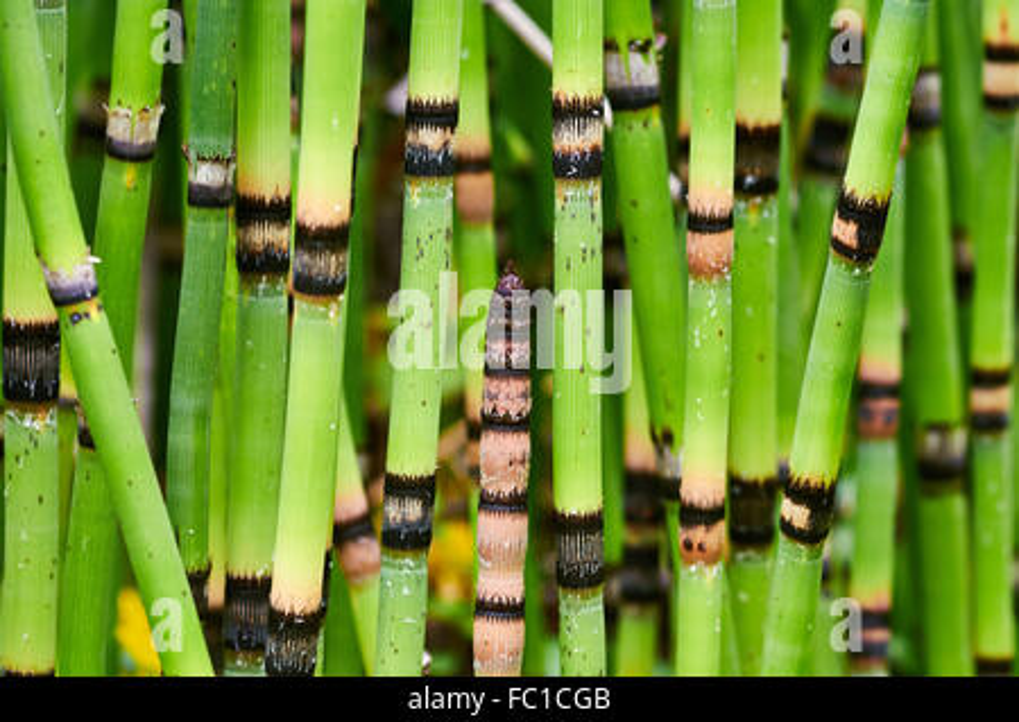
Input: How wide is the bamboo-like stalk @ (938, 385) where the fingers would close on it, in centimetres?
Output: 0.9
Input: Checking: how far is the horsetail stem @ (877, 447) from my camera right now, in centimetres?
Output: 37.4
